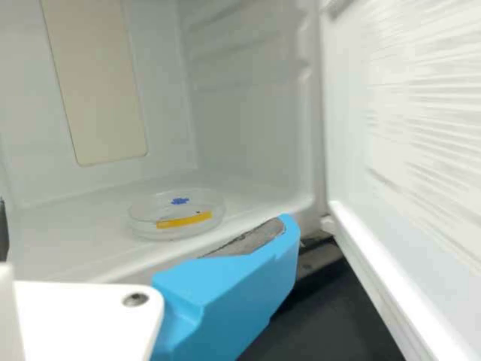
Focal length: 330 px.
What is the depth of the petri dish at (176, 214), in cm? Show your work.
Actual size ≈ 10.6 cm
Edges: (130, 220), (224, 207)
Apparent size = √((224 - 130)² + (220 - 207)²) = 95 px
Depth = focal length × actual size / apparent size = 330 × 10.6 / 95 = 36.8 cm
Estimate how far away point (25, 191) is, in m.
0.463
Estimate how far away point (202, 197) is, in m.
0.422
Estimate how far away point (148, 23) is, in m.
0.519
